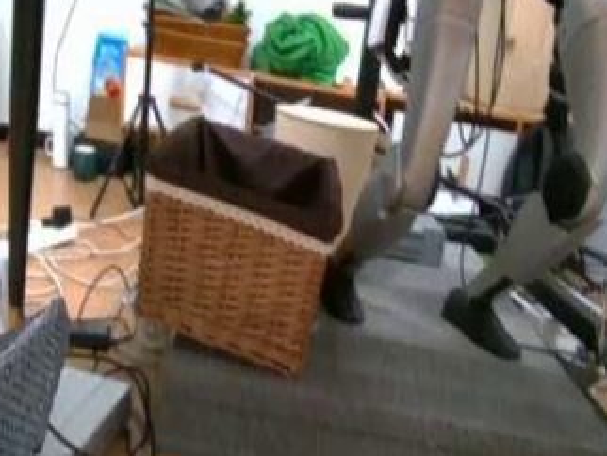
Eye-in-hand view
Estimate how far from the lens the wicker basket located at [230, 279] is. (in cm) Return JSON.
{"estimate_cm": 99.2}
